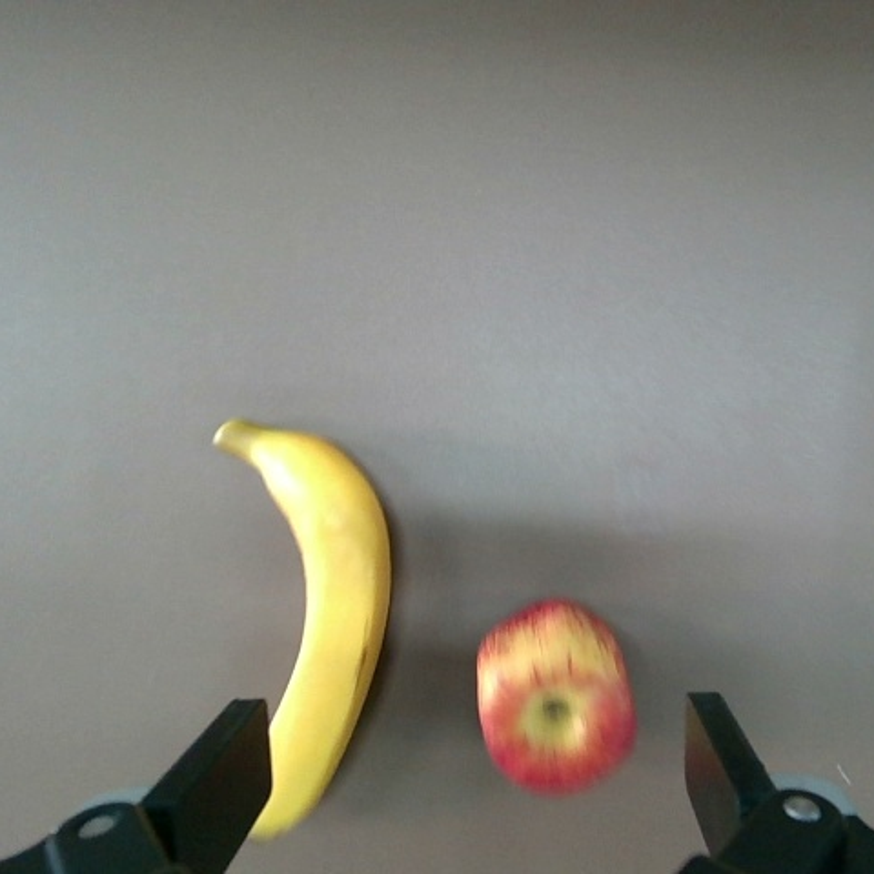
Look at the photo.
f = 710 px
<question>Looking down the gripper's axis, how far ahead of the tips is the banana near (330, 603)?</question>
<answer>137 mm</answer>
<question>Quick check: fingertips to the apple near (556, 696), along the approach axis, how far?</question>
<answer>117 mm</answer>
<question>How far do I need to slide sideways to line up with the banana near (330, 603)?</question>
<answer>74 mm to the left</answer>
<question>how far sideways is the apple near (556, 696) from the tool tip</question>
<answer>22 mm to the right</answer>
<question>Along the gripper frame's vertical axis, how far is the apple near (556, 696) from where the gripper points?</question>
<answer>50 mm down</answer>
